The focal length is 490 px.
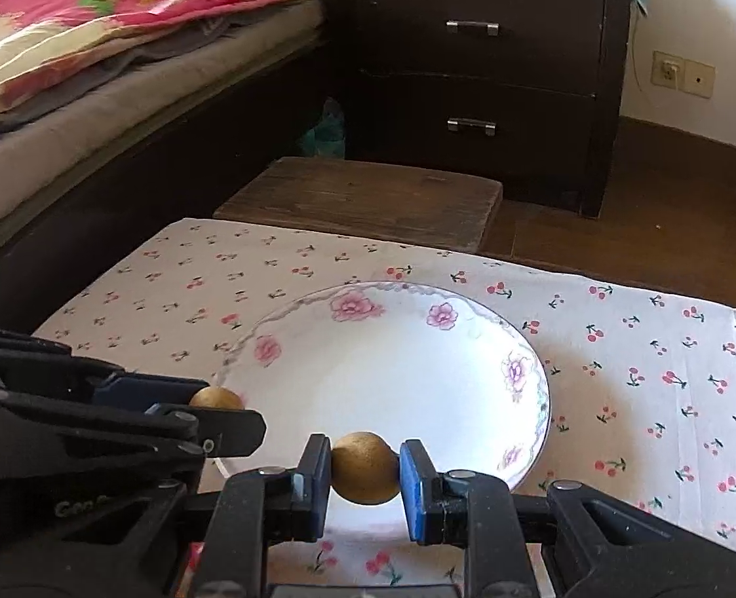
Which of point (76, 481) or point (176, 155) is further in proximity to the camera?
point (176, 155)

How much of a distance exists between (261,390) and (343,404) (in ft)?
0.163

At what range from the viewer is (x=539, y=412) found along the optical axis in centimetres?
23.5

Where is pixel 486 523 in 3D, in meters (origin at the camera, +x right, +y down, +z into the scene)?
(0.020, 0.038, 0.075)

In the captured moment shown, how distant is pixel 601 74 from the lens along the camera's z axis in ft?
2.401

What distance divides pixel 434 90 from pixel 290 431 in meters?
0.785

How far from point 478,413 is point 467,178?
32.4cm

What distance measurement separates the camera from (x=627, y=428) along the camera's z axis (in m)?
0.254

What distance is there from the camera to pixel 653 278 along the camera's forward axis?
2.555 ft

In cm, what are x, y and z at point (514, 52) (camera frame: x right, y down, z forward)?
(26.0, -44.6, 76.9)

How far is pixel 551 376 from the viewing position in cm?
29.5

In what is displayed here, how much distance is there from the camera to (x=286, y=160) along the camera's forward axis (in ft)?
1.936

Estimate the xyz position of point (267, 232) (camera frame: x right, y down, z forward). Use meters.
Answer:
(-0.095, -0.063, 0.455)

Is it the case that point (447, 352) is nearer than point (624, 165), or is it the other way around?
point (447, 352)

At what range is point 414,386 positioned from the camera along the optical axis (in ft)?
0.952

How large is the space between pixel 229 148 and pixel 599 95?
2.096ft

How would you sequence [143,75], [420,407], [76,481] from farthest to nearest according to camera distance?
1. [143,75]
2. [420,407]
3. [76,481]

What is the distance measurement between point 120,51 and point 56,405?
51.0 centimetres

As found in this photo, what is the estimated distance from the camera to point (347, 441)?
0.134m

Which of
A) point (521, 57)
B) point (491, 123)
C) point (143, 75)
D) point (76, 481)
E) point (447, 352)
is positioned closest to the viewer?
point (76, 481)

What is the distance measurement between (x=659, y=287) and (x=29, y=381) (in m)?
0.891

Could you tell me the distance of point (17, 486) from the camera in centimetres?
7.0
